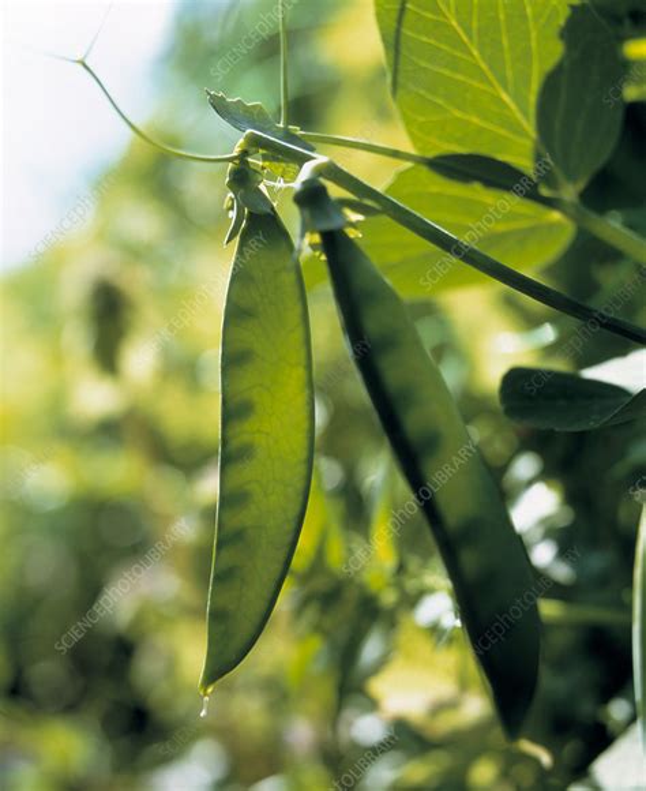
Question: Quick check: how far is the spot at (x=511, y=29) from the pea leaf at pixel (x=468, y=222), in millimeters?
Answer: The distance is about 36 millimeters.

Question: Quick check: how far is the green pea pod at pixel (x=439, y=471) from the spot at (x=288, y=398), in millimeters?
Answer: The distance is about 24 millimeters.

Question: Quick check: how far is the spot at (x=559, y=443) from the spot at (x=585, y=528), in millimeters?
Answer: The distance is about 21 millimeters.

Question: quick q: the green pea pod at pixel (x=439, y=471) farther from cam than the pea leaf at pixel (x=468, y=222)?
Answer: No

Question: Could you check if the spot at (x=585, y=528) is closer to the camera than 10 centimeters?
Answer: No

